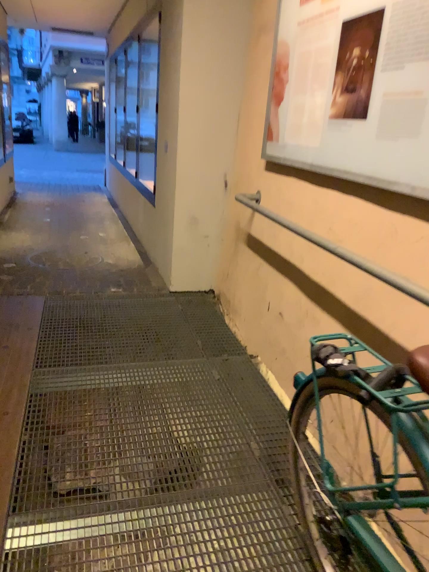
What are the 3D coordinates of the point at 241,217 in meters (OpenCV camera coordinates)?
(0.19, -0.44, 3.33)

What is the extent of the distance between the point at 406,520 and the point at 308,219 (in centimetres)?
137

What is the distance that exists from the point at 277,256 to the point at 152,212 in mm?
1851

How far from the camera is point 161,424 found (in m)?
2.11

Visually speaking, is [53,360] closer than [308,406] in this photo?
No

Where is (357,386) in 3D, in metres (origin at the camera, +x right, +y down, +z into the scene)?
(0.34, 0.26, 1.13)

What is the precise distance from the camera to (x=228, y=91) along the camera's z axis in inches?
134

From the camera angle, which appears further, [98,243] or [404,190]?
[98,243]

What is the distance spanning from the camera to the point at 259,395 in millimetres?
2391

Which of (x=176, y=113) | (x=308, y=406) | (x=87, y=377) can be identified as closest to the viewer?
(x=308, y=406)

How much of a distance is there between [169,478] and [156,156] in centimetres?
299

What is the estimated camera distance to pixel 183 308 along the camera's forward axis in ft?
11.4

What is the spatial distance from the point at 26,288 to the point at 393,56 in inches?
117

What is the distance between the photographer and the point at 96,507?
1.64m

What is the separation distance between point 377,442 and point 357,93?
133 cm

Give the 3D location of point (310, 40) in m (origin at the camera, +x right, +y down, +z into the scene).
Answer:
(0.46, -1.15, 2.26)

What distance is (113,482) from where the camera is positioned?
5.77ft

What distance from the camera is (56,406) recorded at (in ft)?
7.11

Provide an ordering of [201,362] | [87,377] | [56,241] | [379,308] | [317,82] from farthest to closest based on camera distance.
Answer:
[56,241]
[201,362]
[87,377]
[317,82]
[379,308]

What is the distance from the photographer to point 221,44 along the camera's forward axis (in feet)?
10.6

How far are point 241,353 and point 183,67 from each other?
6.47 feet

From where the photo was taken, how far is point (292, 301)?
2475 millimetres

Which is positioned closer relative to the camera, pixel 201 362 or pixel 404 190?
pixel 404 190
